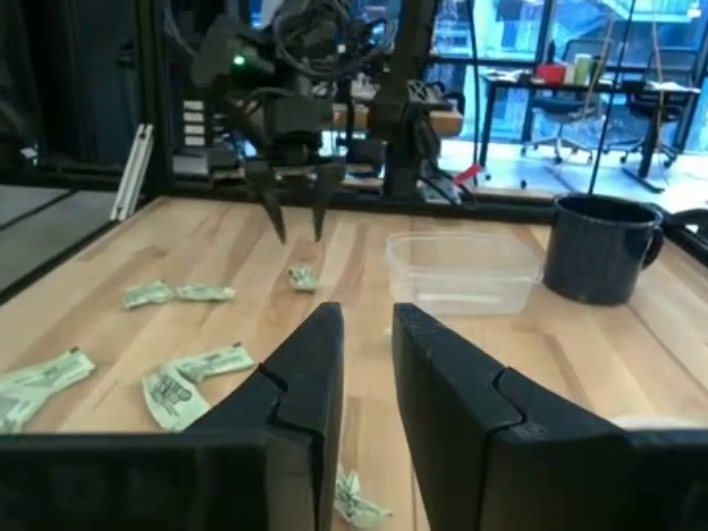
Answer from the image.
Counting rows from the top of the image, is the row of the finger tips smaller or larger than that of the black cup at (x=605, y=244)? larger
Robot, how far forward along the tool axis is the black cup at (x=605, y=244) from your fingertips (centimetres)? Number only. 35.5
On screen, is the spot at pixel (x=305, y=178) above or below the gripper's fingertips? above
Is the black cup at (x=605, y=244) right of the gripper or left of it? right
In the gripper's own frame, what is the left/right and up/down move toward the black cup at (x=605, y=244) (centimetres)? 24.8 to the right; 11.6 down
